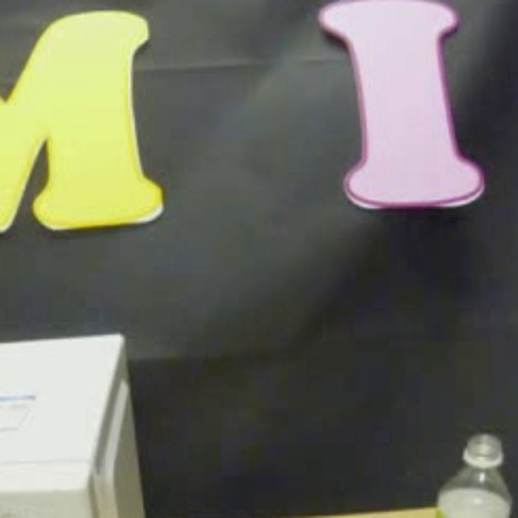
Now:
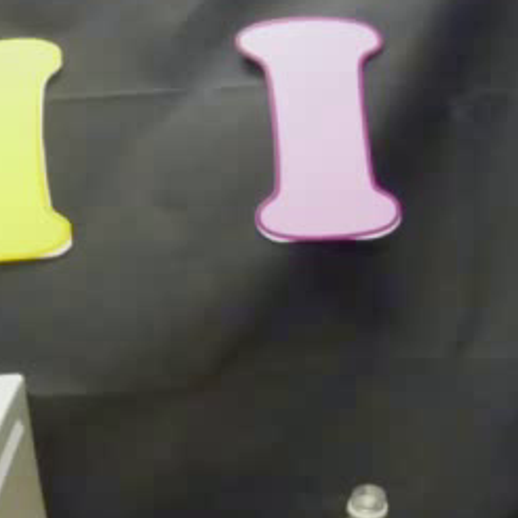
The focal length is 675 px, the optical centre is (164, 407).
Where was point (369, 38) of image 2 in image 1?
[446, 16]
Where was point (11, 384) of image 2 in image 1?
[114, 343]
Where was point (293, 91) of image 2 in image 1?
[376, 65]
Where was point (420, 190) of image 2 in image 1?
[500, 161]
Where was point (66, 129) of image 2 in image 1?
[154, 98]
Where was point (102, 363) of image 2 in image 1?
[194, 327]
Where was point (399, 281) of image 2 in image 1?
[480, 250]
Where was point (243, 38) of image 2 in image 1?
[325, 14]
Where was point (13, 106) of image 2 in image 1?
[102, 75]
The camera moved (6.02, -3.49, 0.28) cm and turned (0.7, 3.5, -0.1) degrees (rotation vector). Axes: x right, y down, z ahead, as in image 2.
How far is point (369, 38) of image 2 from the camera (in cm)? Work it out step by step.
Match in image 1: (446, 16)
Lens distortion: too large to triangulate
Estimated depth ~ 65.1 cm
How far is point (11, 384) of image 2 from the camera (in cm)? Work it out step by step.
Match in image 1: (114, 343)
Lens distortion: too large to triangulate
Estimated depth ~ 66.3 cm
